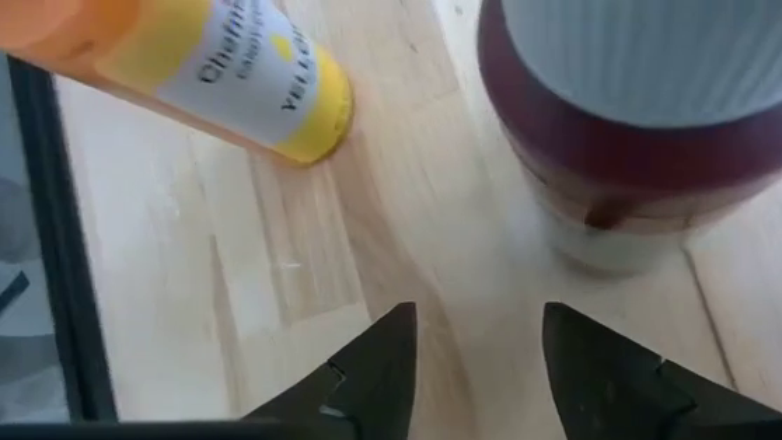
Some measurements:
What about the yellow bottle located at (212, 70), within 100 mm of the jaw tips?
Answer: yep
